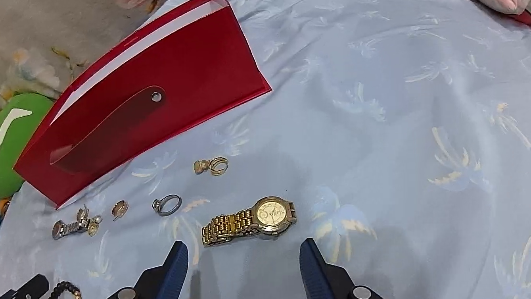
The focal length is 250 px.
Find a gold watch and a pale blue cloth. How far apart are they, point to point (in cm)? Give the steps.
Gold watch: at (270, 217), depth ≈ 13.5 cm
Pale blue cloth: at (407, 125), depth ≈ 13.7 cm
Difference across the image ≈ 11.2 cm
Depth difference = 13.7 − 13.5 = 0.2 cm
Distance = √(difference across the image² + depth difference²) = √(11.2² + 0.2²) = 11.2 cm
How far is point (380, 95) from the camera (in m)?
0.162
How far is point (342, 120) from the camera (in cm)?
16.3
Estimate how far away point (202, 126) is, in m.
0.225
